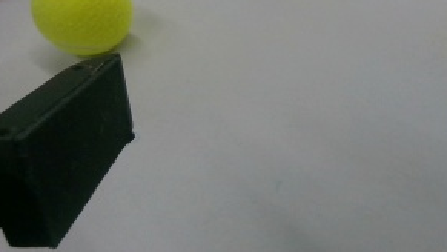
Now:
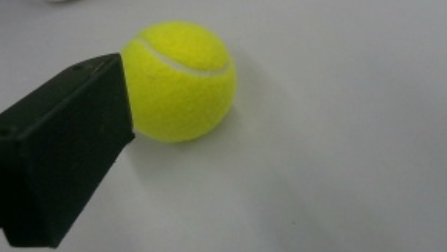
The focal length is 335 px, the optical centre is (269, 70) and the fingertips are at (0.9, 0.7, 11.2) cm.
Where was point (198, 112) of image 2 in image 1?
[100, 17]
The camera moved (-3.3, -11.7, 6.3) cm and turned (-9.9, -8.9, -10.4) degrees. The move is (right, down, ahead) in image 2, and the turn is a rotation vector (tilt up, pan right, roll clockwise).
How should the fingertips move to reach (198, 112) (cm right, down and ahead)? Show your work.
Same point in image 1: (100, 17)
Lens distortion: small
Corrected for the turn = (100, 17) rotated by (9.9, 8.9, 10.4) degrees = (171, -64)
Disparity in y = -64 - 112 = -176 px
Pixels from centre = -64 - 70 = -134 px
Depth = (focal length * move down - pixels from centre * move ahead) / disparity = (335 * (-11.7) - (-134) * 6.3) / (-176) = (-3919.5 - (-844.2)) / (-176) = -3075.3 / (-176) = 17.5 cm
Right of the camera = (x - centre x) * depth / focal length = (198 - 269) * 17.5 / 335 = -3.7 cm
Down from the camera = (y - centre y) * depth / focal length = (112 - 70) * 17.5 / 335 = 2.2 cm
From the fingertips = (right, down, depth) - fingertips = (-3.7, 2.2, 17.5) - (0.9, 0.7, 11.2) = (-4.6, 1.5, 6.3) cm
Between the fingers? no
